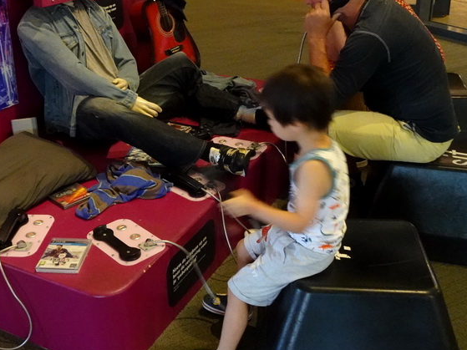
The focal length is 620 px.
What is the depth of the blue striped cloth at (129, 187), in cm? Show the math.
Edge pixels: (75, 213), (171, 184)
Actual span ~ 35.4 cm
Apparent span = sqrt((171 - 75)**2 + (213 - 184)**2) = 100 px
Depth = focal length * actual span / apparent span = 620 * 35.4 / 100 = 219.5 cm
